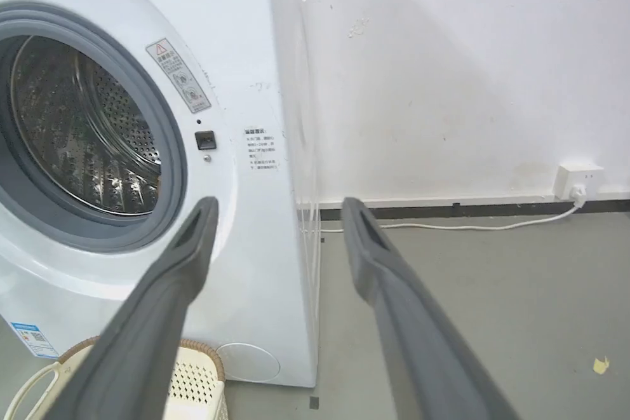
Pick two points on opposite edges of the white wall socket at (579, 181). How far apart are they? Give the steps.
Real size ≈ 11.6 cm
Endpoints: (555, 181), (603, 181)
Size in pixels = 603 - 555 = 48 px
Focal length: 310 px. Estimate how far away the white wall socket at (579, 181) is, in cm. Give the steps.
Distance = focal length · real size / size in pixels = 310 · 11.6 / 48 = 74.9 cm
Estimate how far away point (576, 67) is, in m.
0.683
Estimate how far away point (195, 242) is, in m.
0.088
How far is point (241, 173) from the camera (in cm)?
34.8
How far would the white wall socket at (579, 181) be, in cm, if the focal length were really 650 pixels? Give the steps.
Distance = focal length · real size / size in pixels = 650 · 11.6 / 48 = 157.1 cm
